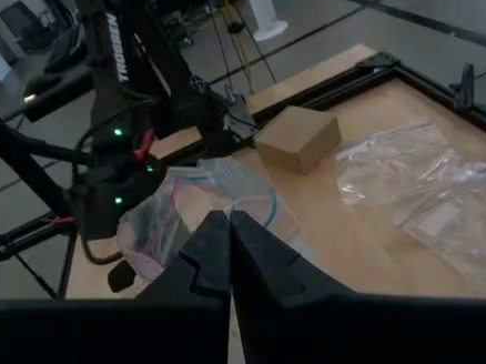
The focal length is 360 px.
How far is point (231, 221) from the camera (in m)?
0.095
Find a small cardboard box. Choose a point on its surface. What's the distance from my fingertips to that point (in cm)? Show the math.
Where the fingertips would meet: pixel (225, 227), depth ≈ 10.9 cm
Small cardboard box: pixel (300, 137), depth ≈ 59.8 cm
Forward = object depth - fingertip depth = 59.8 - 10.9 = 48.9 cm
Right of the fingertips ≈ 17.1 cm
Down from the fingertips ≈ -6.6 cm
Total distance = sqrt(forward^2 + right^2 + down^2) = sqrt(48.9^2 + 17.1^2 + (-6.6)^2) = 52.2 cm
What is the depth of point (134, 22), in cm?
55.9
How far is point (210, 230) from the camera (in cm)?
8.9
